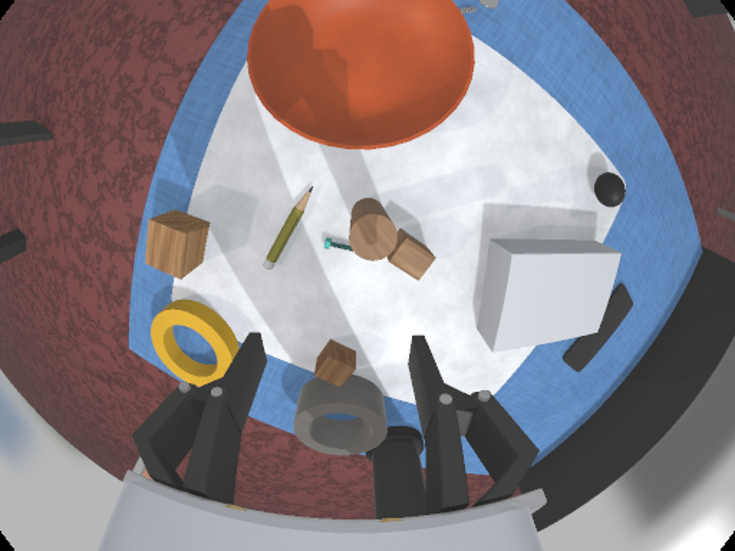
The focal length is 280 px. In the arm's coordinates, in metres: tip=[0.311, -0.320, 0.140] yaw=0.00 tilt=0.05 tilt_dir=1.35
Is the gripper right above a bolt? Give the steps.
Bolt: pixel (336, 244)
Spot straight below the gripper: (345, 256)
Offset right in the image ≈ -0.007 m
Offset up in the image ≈ 0.013 m
Image right, in the arm's axes = (cos(yaw), sin(yaw)) = (cos(0.00), sin(0.00)) = (1.000, 0.000)
Image up, in the arm's axes = (-sin(yaw), cos(yaw)) = (0.000, 1.000)
Move = offset right × image right + offset up × image up = -0.007 × (1.000, 0.000) + 0.013 × (0.000, 1.000) = (-0.007, 0.013) m
Goal = tip + move = (0.311, -0.320) + (-0.007, 0.013) = (0.304, -0.307) m
Length of the move = √((-0.007)² + 0.013²) = 0.015 m
Lined up (within 0.02 m)? 0.015 < 0.02, so yes
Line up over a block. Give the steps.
Block: pixel (411, 256)
Spot straight below the gripper: (345, 256)
Offset right in the image ≈ 0.055 m
Offset up in the image ≈ 0.012 m
Image right, in the arm's axes = (cos(yaw), sin(yaw)) = (cos(0.00), sin(0.00)) = (1.000, 0.000)
Image up, in the arm's axes = (-sin(yaw), cos(yaw)) = (0.000, 1.000)
Move = offset right × image right + offset up × image up = 0.055 × (1.000, 0.000) + 0.012 × (0.000, 1.000) = (0.055, 0.012) m
Goal = tip + move = (0.311, -0.320) + (0.055, 0.012) = (0.366, -0.308) m
Length of the move = √(0.055² + 0.012²) = 0.056 m
Already lined up (within 0.02 m)? 0.056 ≥ 0.02, so no
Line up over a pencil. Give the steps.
Pencil: pixel (286, 231)
Spot straight below the gripper: (345, 256)
Offset right in the image ≈ -0.052 m
Offset up in the image ≈ 0.027 m
Image right, in the arm's axes = (cos(yaw), sin(yaw)) = (cos(0.00), sin(0.00)) = (1.000, 0.000)
Image up, in the arm's axes = (-sin(yaw), cos(yaw)) = (0.000, 1.000)
Move = offset right × image right + offset up × image up = -0.052 × (1.000, 0.000) + 0.027 × (0.000, 1.000) = (-0.052, 0.027) m
Goal = tip + move = (0.311, -0.320) + (-0.052, 0.027) = (0.259, -0.293) m
Length of the move = √((-0.052)² + 0.027²) = 0.059 m
Already lined up (within 0.02 m)? 0.059 ≥ 0.02, so no
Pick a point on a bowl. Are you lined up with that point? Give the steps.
Bowl: pixel (361, 68)
Spot straight below the gripper: (345, 256)
Offset right in the image ≈ 0.012 m
Offset up in the image ≈ 0.171 m
Image right, in the arm's axes = (cos(yaw), sin(yaw)) = (cos(0.00), sin(0.00)) = (1.000, 0.000)
Image up, in the arm's axes = (-sin(yaw), cos(yaw)) = (0.000, 1.000)
Move = offset right × image right + offset up × image up = 0.012 × (1.000, 0.000) + 0.171 × (0.000, 1.000) = (0.012, 0.171) m
Goal = tip + move = (0.311, -0.320) + (0.012, 0.171) = (0.323, -0.149) m
Length of the move = √(0.012² + 0.171²) = 0.171 m
Lined up (within 0.02 m)? 0.171 ≥ 0.02, so no
